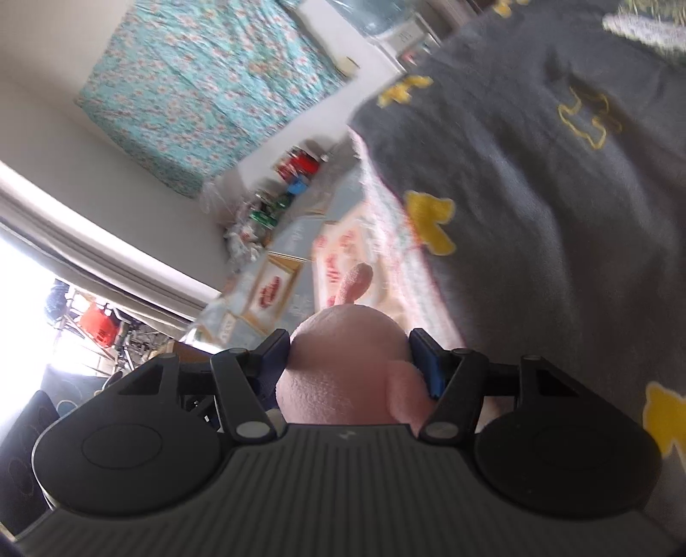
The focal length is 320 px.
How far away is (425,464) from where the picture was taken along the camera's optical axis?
0.047 m

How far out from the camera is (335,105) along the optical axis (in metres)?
1.603

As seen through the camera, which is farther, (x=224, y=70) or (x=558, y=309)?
(x=224, y=70)

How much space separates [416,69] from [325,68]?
1297 millimetres

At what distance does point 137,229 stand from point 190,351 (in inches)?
55.19

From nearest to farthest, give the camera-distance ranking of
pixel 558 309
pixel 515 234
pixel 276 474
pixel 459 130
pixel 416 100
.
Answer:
pixel 276 474 → pixel 558 309 → pixel 515 234 → pixel 459 130 → pixel 416 100

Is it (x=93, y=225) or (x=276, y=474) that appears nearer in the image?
(x=276, y=474)

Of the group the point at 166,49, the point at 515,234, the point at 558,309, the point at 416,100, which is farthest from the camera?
the point at 166,49

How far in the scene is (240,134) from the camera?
5.390 ft

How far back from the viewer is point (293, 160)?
1.769 metres

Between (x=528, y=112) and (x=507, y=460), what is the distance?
28.8 cm

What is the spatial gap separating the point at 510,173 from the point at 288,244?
1.343ft

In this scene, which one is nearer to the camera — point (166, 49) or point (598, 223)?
point (598, 223)

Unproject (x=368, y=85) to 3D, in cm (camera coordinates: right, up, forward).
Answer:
(11.2, 95.2, 153.6)

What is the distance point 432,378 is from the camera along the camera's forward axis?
99mm

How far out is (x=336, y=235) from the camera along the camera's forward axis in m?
0.352

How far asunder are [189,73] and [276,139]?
0.653m

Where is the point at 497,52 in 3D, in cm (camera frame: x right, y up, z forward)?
(17.4, 24.5, 28.3)

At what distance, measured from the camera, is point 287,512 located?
37 mm

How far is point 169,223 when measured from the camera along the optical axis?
169.2 centimetres

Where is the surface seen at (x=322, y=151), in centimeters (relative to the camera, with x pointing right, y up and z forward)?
(-15.2, 66.2, 181.0)

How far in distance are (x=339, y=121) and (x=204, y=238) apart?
1.072m

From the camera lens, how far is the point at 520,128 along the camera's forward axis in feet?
0.764
